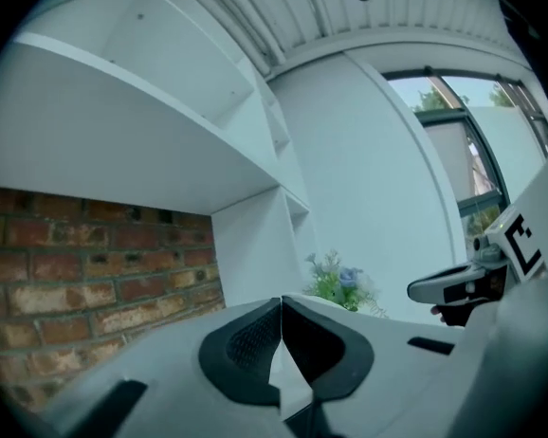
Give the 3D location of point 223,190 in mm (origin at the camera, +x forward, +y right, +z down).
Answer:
(273, -100, -58)

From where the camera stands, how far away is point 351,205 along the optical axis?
2.425 feet

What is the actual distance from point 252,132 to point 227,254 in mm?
317

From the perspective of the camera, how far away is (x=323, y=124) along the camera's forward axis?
2.781ft

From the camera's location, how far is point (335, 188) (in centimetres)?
78.3

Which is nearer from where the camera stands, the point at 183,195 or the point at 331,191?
the point at 183,195

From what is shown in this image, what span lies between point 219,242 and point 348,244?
66.1cm

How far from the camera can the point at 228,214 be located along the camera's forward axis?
1.180 feet

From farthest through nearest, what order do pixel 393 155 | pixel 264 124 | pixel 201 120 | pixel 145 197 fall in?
pixel 393 155 → pixel 264 124 → pixel 145 197 → pixel 201 120

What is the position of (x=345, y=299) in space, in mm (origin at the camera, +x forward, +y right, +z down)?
(231, 136, 151)

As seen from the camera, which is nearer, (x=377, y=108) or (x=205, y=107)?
(x=205, y=107)

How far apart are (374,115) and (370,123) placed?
8.8 cm

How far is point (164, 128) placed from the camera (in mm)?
109

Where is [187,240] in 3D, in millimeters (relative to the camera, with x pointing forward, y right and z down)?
(378, -253, 60)

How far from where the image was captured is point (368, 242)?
681 millimetres

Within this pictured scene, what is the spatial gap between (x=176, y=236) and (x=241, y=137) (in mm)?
318

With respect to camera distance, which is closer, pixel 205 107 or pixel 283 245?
pixel 283 245

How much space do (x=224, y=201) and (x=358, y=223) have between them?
69.8 centimetres

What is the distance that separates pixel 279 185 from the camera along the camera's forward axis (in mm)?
300

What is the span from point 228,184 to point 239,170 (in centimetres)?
4.8

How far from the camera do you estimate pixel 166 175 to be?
181 millimetres

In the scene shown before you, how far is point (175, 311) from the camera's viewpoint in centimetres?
27.9

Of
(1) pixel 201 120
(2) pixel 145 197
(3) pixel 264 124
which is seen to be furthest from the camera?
(3) pixel 264 124
